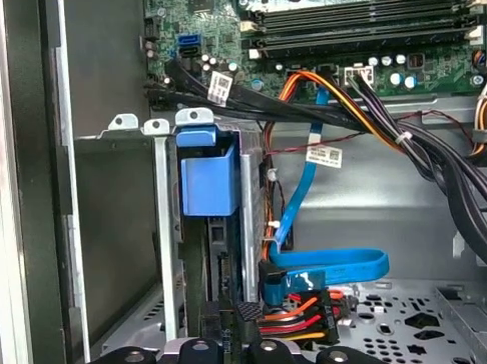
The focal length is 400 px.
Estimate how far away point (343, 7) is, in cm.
28.3
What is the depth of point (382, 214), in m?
0.31
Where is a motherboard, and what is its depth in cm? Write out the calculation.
Position in the image: (257, 2)
Opposite edges: (145, 9), (485, 9)
Size in pixels = 485 − 145 = 340 px
Real size ≈ 24.4 cm
Distance from the camera = focal length × real size / size in pixels = 400 × 24.4 / 340 = 28.7 cm
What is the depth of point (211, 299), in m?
0.19
